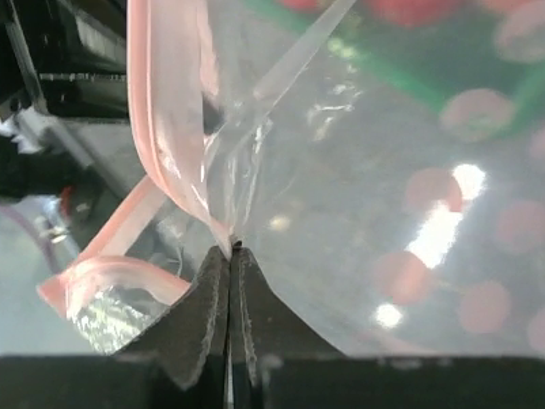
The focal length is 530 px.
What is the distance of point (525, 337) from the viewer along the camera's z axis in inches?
13.08

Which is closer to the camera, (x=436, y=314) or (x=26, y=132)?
(x=436, y=314)

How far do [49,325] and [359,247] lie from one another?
1.865 ft

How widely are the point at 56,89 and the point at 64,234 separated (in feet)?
1.86

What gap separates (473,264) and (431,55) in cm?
14.3

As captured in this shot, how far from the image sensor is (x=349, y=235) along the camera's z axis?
419 mm

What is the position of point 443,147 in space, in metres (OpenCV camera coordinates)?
(0.116, -0.039, 0.368)

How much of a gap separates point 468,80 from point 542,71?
4.5 centimetres

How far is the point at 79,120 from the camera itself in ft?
0.80

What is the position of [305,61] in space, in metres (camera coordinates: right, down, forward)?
(0.026, -0.116, 0.430)

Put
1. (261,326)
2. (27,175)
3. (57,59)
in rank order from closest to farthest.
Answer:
(261,326) → (57,59) → (27,175)

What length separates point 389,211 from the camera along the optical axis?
0.40 meters

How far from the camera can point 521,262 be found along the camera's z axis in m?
0.33

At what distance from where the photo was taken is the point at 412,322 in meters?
0.38

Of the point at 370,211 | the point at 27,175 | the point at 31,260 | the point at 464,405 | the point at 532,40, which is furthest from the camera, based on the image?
the point at 31,260

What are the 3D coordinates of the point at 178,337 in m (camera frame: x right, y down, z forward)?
(-0.015, 0.022, 0.086)

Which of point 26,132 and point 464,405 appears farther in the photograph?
point 26,132

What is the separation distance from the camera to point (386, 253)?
0.40m

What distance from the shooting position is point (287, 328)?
0.299 ft

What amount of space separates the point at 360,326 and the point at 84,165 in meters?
0.47

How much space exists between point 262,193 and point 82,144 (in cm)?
36.4

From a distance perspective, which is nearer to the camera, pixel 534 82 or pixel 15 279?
pixel 534 82

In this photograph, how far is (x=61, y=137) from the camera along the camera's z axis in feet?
2.50
